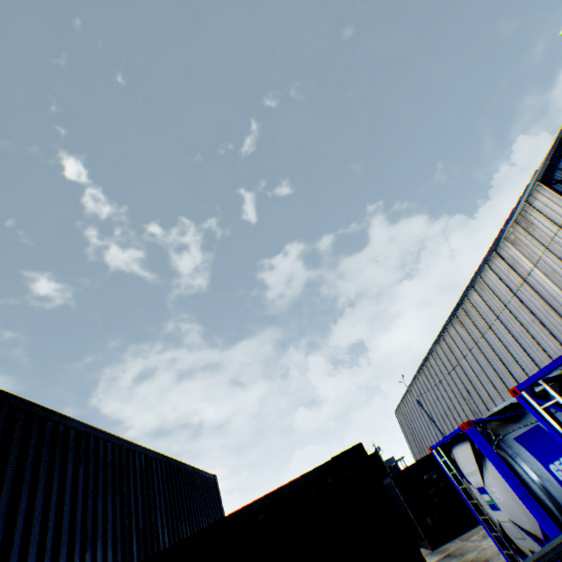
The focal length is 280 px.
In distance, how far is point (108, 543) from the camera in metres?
5.15

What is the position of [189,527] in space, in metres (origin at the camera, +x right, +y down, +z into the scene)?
(-2.73, 7.33, 8.36)

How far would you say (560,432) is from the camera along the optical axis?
4.23m

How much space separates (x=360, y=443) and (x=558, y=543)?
1070mm

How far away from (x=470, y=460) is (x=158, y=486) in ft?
26.7

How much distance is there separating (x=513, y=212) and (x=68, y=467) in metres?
31.1

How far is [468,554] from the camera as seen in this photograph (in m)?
9.85

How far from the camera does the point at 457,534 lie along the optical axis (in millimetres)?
12805

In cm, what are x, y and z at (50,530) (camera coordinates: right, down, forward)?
(-344, 372, 419)

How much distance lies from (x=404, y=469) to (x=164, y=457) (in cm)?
1248

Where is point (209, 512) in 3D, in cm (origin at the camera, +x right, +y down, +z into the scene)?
(-260, 842, 1023)

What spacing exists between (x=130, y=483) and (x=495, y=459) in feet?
26.8

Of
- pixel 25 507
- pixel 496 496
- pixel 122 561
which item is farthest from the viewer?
pixel 496 496

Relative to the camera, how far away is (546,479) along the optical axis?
18.9ft

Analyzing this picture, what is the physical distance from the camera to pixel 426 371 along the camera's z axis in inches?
1433

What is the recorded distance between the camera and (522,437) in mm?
6383

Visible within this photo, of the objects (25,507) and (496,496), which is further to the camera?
(496,496)

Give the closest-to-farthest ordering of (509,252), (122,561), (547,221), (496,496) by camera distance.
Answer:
(122,561) < (496,496) < (547,221) < (509,252)

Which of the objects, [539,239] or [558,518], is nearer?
[558,518]

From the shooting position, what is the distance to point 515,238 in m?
19.1

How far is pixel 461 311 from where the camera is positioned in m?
26.6

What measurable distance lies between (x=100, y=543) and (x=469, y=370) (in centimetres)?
3132
